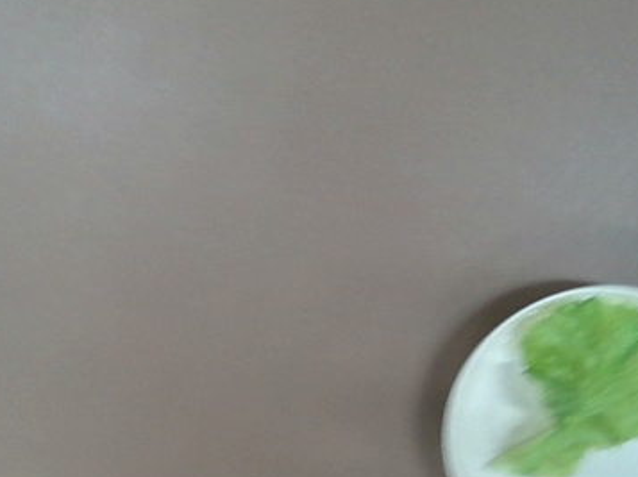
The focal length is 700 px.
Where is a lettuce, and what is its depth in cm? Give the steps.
Pixel: (604, 381)
Endpoints: (572, 474), (612, 302)
Size in pixels = sqrt((612 - 572)^2 + (474 - 302)^2) = 177 px
True size: about 14.4 cm
Distance = focal length * true size / size in pixels = 700 * 14.4 / 177 = 56.9 cm
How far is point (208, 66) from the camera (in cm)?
51.7
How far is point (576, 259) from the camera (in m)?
0.537
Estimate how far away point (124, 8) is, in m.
0.511
